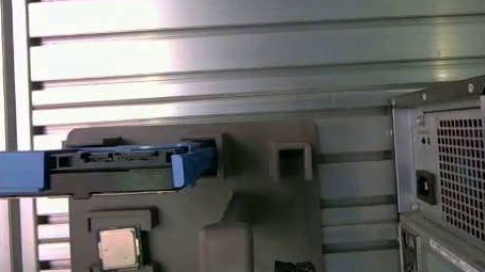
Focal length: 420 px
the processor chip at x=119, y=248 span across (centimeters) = 3.5
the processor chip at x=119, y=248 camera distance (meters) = 0.351
